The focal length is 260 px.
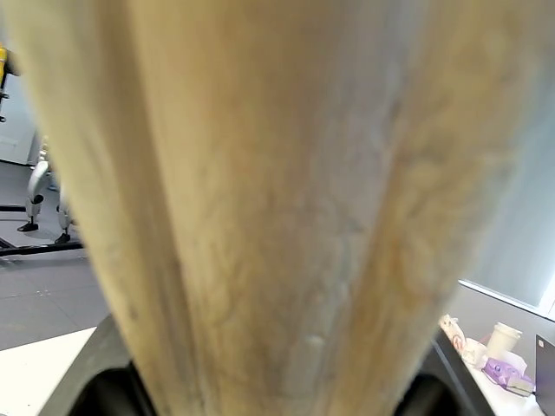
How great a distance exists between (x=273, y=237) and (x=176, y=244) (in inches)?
0.72

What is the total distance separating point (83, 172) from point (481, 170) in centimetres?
7.0

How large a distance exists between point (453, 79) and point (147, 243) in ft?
0.196

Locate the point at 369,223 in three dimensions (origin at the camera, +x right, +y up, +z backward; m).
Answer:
(0.017, 0.001, -0.048)

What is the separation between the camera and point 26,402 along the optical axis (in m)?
0.327

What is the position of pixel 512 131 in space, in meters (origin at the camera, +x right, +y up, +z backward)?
(0.041, 0.017, -0.046)

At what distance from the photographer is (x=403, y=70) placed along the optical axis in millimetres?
42

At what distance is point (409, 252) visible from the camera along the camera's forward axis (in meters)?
0.048

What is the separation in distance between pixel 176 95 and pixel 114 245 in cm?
2.9

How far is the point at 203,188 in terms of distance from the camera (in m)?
0.046

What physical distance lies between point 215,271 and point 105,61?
3.9 cm

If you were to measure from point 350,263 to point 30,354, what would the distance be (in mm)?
555

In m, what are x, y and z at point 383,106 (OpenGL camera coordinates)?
(0.017, 0.020, -0.043)

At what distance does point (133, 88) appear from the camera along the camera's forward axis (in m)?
0.043

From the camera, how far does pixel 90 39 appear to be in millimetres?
42

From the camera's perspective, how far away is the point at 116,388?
0.051m

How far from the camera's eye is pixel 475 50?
0.043 metres

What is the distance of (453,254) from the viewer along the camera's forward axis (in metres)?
0.049
